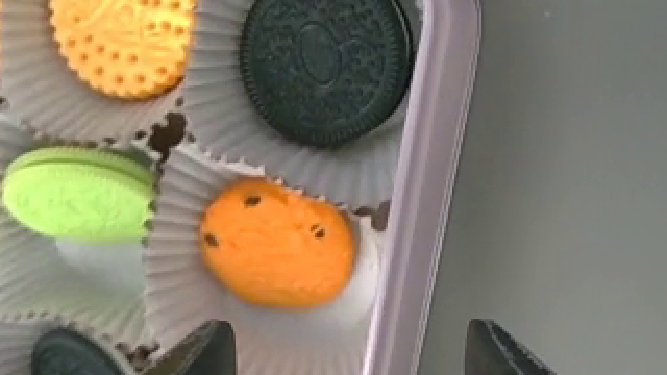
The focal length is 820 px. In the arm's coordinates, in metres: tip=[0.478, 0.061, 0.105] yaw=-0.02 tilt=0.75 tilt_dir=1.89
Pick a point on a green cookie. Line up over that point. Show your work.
Green cookie: at (80, 194)
Going straight down, the gripper lands at: (401, 288)
Gap right in the picture ≈ -0.092 m
Gap up in the picture ≈ 0.016 m
Picture right, in the arm's axes = (cos(yaw), sin(yaw)) = (cos(-0.02), sin(-0.02)) = (1.000, -0.020)
Picture up, in the arm's axes = (-sin(yaw), cos(yaw)) = (0.020, 1.000)
Move = gap right × picture right + gap up × picture up = -0.092 × (1.000, -0.020) + 0.016 × (0.020, 1.000) = (-0.092, 0.018) m
Target = tip + move = (0.478, 0.061) + (-0.092, 0.018) = (0.386, 0.079) m
Distance to move = √((-0.092)² + 0.018²) = 0.094 m
Already lined up (within 0.02 m)? 0.094 ≥ 0.02, so no
